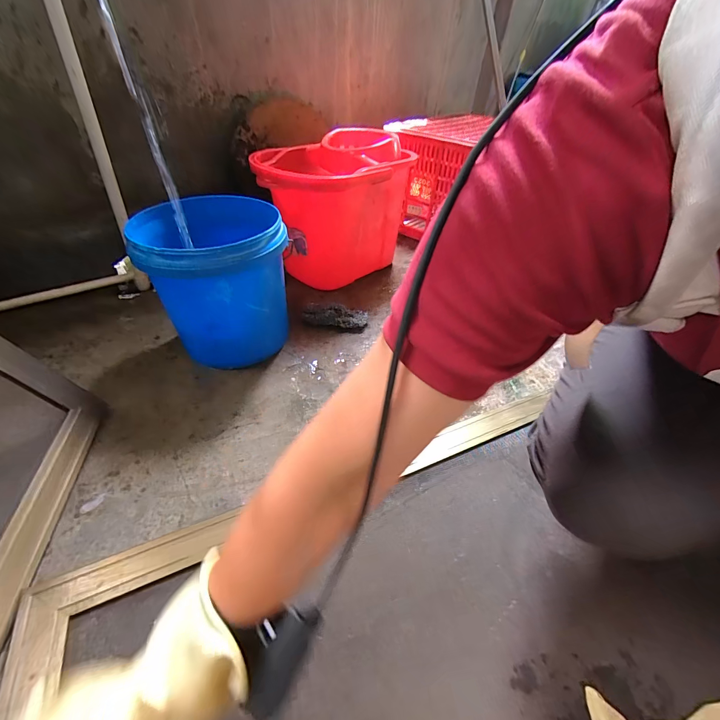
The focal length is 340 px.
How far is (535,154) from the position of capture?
0.142 metres

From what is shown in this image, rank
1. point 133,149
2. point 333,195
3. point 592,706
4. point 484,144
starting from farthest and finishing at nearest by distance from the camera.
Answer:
point 133,149 → point 333,195 → point 592,706 → point 484,144

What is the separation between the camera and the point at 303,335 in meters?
0.795

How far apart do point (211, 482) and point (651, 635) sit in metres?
0.592

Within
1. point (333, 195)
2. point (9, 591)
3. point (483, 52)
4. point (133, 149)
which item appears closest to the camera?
point (9, 591)

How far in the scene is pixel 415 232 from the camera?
1.322 meters

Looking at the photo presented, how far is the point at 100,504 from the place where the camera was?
472 millimetres

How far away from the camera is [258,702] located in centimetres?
23.6

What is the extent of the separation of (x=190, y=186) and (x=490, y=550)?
1350 millimetres

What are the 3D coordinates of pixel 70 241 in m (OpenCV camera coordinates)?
(-0.718, -0.293, 0.834)

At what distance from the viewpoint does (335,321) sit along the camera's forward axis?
0.809m

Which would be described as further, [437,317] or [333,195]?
[333,195]

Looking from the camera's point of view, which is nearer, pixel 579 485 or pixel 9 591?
pixel 579 485

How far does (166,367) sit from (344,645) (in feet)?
1.929

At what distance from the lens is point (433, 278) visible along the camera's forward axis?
6.84 inches

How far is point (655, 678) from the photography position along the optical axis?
0.370 metres

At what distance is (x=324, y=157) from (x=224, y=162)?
41.2cm

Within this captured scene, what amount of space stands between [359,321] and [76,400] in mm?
551

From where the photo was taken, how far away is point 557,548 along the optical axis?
461 millimetres

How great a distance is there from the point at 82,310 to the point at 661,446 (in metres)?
1.100

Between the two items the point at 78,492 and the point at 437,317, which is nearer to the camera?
the point at 437,317

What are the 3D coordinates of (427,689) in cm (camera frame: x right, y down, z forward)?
(7.1, 34.5, 35.2)

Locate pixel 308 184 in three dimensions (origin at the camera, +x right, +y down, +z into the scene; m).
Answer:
(-0.109, -0.368, 0.706)
